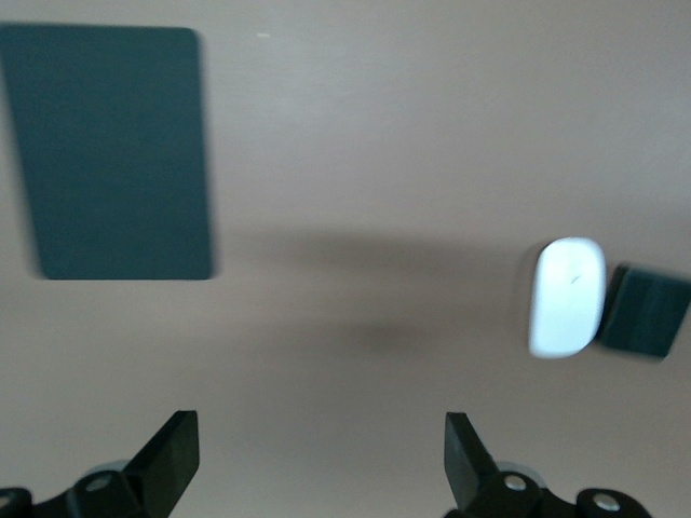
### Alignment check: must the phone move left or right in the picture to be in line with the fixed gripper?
Left.

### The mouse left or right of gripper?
Right.

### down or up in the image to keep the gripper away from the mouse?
Down.

